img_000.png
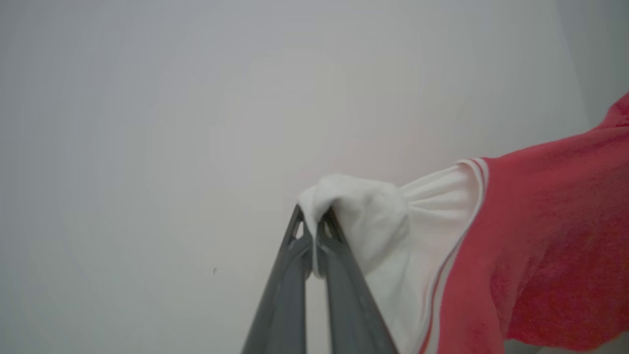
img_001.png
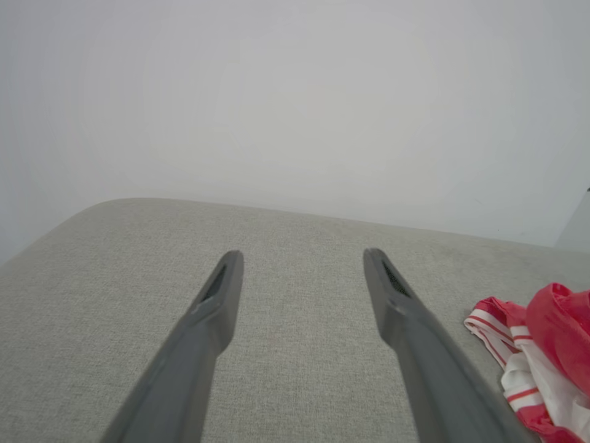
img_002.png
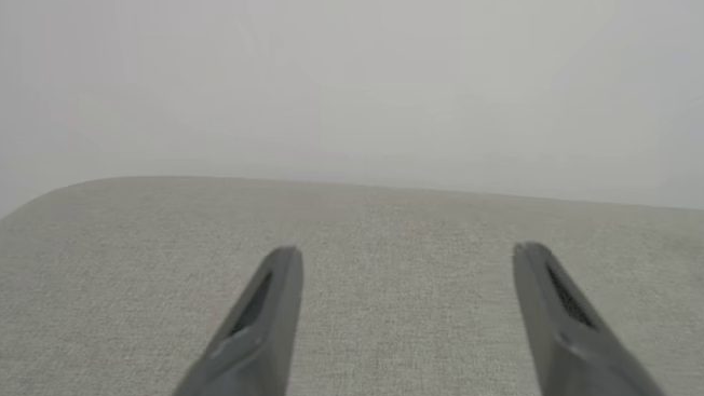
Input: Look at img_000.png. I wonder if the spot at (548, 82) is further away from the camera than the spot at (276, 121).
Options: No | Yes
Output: Yes
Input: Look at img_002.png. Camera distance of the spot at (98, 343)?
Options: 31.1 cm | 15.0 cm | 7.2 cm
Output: 31.1 cm
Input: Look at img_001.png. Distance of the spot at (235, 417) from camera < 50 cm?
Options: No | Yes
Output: Yes
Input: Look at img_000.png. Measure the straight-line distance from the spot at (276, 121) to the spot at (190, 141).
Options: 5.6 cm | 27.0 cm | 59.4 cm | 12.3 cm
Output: 12.3 cm
